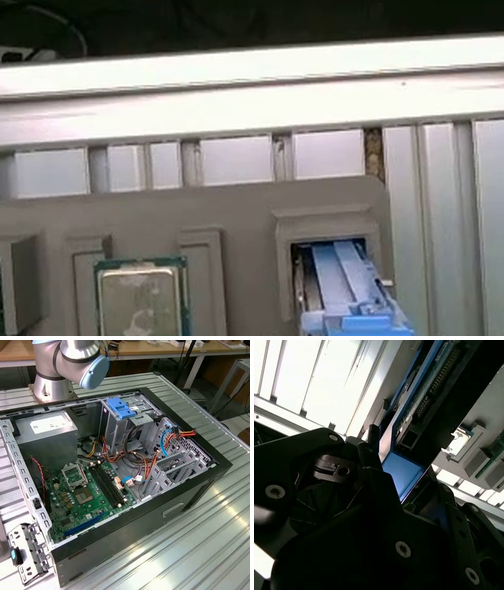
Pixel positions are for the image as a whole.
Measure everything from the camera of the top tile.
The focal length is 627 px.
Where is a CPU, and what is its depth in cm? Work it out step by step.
Location: (141, 303)
Opposite edges: (96, 307), (186, 302)
Apparent size = sqrt((186 - 96)^2 + (307 - 302)^2) = 90 px
Physical size: about 3.6 cm
Depth = focal length * physical size / apparent size = 627 * 3.6 / 90 = 25.1 cm
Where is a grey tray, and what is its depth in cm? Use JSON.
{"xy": [240, 213], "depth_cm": 26.4}
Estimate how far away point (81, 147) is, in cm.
26.9
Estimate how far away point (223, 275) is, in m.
0.256
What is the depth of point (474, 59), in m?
0.276
